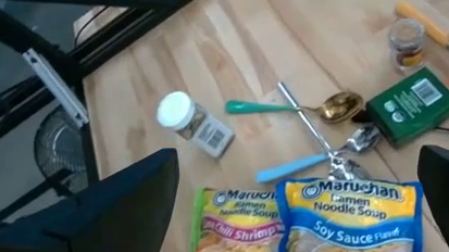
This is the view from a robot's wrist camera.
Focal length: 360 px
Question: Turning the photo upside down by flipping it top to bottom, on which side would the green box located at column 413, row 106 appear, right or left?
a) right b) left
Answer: a

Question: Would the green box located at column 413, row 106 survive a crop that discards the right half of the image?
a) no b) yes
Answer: a

